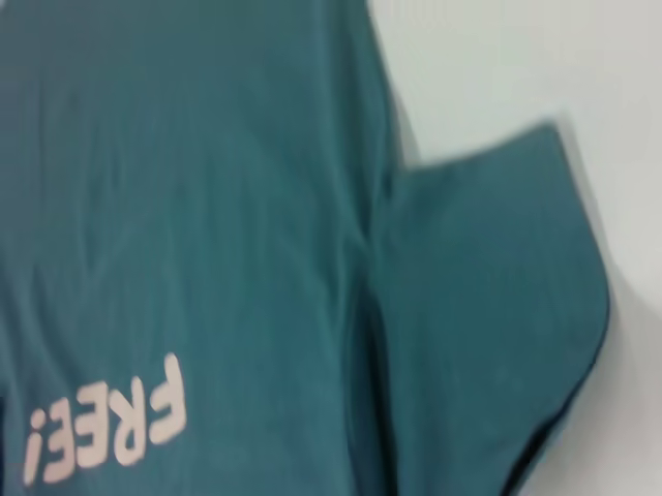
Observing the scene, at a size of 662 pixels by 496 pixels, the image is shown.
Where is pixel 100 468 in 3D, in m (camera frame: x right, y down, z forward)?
(-0.151, 0.139, 0.404)

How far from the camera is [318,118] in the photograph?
0.34 meters

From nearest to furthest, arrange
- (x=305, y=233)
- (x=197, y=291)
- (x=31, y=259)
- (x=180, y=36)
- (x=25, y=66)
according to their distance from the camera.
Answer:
(x=305, y=233) < (x=197, y=291) < (x=180, y=36) < (x=31, y=259) < (x=25, y=66)

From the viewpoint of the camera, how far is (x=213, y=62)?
41.6 centimetres

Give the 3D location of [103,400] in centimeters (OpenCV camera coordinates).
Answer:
(-15.4, 9.9, 41.8)

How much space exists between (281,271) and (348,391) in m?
0.08

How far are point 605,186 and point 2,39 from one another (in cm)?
64.3

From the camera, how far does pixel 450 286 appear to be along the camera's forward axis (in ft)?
0.91

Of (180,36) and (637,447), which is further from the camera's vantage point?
(180,36)

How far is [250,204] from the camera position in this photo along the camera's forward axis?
0.37 m

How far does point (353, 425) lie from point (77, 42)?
1.425 ft

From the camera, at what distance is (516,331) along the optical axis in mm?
254

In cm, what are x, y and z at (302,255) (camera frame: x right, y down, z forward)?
(-1.8, 0.3, 33.0)

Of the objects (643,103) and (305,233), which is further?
(305,233)

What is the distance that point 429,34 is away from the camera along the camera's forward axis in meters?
0.31

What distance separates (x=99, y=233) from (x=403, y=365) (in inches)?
11.06

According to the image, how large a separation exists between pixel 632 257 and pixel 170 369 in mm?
267

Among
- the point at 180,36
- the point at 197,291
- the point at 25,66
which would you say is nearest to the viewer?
the point at 197,291

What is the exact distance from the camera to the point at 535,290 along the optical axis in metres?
0.25

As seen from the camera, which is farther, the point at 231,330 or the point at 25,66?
the point at 25,66

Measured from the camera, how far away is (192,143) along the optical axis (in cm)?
41.3

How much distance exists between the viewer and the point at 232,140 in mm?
388

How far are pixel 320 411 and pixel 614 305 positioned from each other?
0.14 metres
